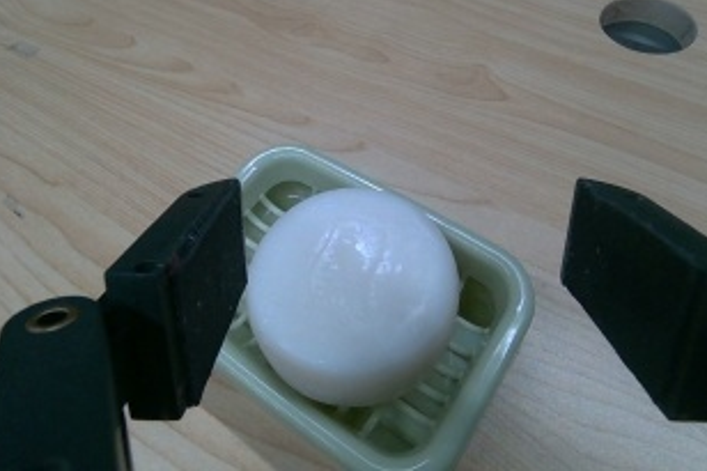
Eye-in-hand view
The soap dish — depth?
Options: 14.8 centimetres | 21.5 centimetres
Answer: 14.8 centimetres
From the round white soap bar at (352, 290), how far is the soap dish at (407, 433)?
Options: 2.9 centimetres | 4.6 centimetres
Answer: 4.6 centimetres
Am I right that the round white soap bar is wider than 10 centimetres?
Options: Yes | No
Answer: No
